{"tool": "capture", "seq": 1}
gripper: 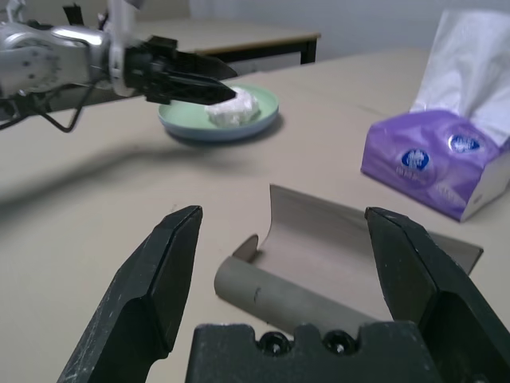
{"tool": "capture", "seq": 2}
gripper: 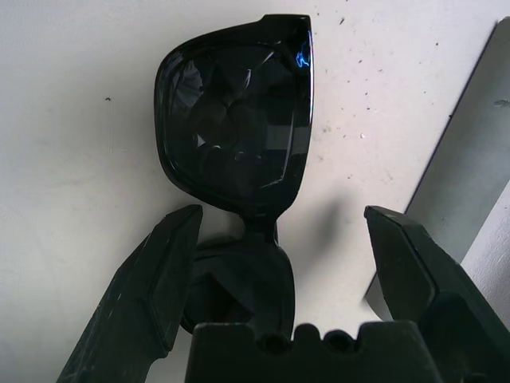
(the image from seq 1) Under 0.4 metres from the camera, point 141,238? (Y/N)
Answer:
Y
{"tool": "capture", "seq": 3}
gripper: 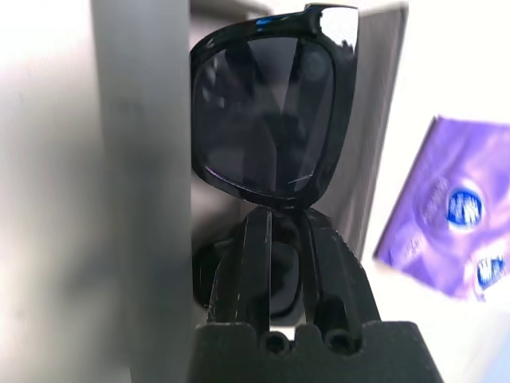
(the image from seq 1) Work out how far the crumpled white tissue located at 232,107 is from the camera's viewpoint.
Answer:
Estimated at 0.458 metres.
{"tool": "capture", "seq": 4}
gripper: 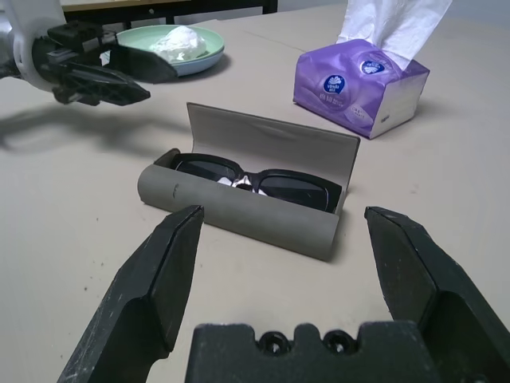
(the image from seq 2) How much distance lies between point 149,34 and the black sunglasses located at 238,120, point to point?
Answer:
About 0.038 metres apart.
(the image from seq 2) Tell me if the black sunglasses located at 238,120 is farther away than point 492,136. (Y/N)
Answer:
N
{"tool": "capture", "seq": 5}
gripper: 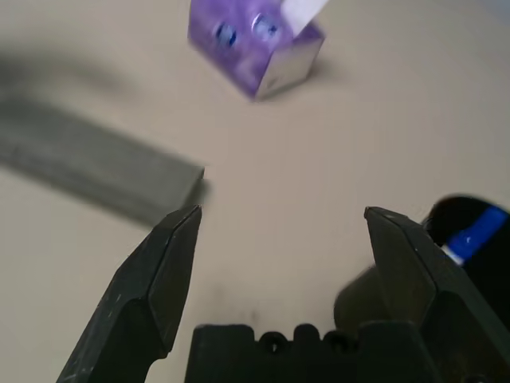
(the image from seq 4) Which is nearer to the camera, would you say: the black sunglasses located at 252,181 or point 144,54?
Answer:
That would be the black sunglasses located at 252,181.
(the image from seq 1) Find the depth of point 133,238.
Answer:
The depth is 0.281 metres.
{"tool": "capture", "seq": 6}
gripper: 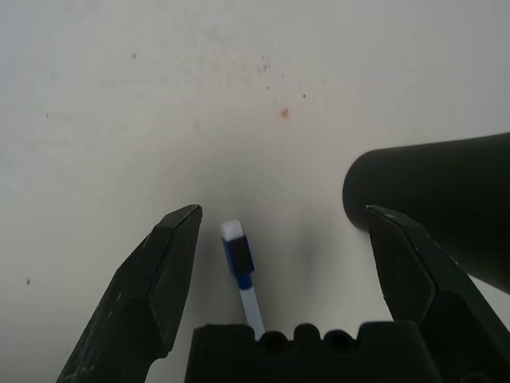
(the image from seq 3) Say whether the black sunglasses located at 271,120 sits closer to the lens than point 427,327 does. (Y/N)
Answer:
Y
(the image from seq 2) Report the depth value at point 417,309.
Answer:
Around 0.085 metres.
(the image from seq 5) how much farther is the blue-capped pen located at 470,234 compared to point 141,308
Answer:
Depth difference is 0.109 metres.
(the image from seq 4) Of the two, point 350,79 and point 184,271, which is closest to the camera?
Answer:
That's point 184,271.
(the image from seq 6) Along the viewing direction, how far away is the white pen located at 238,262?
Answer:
0.180 metres, roughly.
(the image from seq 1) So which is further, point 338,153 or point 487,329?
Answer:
Point 338,153 is further.
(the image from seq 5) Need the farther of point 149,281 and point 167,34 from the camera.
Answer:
Looks like point 167,34.
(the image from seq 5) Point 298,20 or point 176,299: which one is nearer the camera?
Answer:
Should be point 176,299.
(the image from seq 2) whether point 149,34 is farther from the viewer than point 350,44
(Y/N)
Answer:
N
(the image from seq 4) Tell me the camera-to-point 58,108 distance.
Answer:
Its depth is about 0.376 metres.
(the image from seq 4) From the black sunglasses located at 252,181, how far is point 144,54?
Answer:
Roughly 0.167 metres.
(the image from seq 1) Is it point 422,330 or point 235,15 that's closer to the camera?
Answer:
It looks like point 422,330 is nearer.
